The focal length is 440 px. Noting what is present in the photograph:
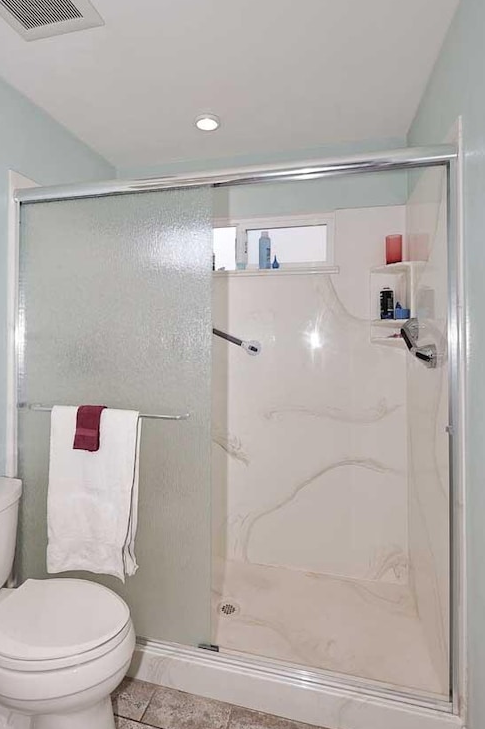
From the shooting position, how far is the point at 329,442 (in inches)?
93.6

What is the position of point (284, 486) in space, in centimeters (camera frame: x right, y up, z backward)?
(22, -65, -245)

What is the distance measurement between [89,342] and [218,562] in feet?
4.79

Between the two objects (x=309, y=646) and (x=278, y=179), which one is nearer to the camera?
(x=278, y=179)

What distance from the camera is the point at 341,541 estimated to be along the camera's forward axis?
240 centimetres

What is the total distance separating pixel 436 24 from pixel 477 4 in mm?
274

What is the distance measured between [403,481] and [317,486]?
0.43 metres

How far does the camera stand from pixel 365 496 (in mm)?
2361

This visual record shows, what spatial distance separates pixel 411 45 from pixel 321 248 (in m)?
1.02

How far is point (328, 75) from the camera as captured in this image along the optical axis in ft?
5.41

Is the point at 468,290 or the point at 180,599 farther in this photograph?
the point at 180,599

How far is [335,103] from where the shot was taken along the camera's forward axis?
1.85 metres

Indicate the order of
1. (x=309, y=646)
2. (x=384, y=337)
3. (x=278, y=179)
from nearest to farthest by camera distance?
(x=278, y=179)
(x=309, y=646)
(x=384, y=337)

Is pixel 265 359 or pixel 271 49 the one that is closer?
pixel 271 49

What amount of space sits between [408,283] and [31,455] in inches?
72.6

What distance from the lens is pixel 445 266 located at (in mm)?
1491

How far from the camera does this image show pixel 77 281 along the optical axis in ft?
5.76

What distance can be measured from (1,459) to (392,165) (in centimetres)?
183

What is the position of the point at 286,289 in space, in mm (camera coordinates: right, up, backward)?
(232, 404, -2341)

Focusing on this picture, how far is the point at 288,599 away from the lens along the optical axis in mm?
2199

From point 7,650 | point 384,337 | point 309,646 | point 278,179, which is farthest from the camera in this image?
point 384,337

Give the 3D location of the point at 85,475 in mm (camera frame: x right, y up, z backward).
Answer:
(-579, -400, -1636)

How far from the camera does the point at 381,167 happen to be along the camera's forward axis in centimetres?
141
